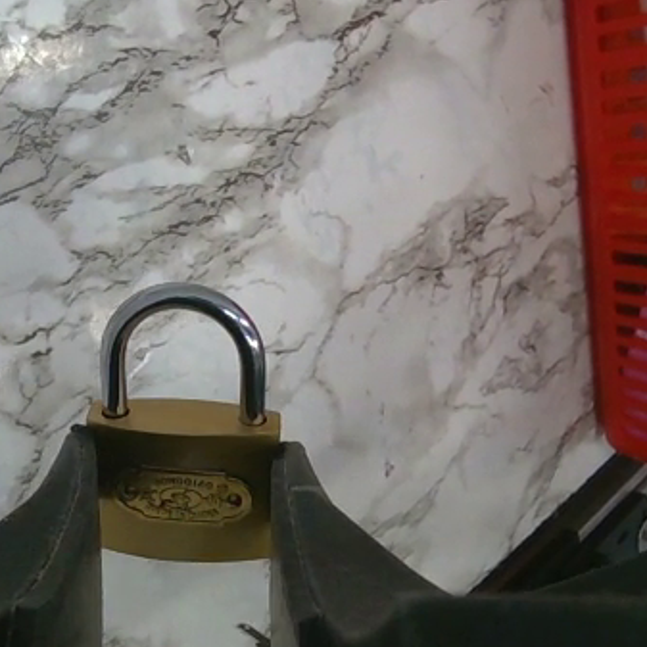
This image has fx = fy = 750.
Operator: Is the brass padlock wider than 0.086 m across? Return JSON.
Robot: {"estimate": false}
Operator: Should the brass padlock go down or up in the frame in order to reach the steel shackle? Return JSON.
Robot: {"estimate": "up"}
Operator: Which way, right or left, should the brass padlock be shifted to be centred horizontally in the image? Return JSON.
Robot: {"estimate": "right"}
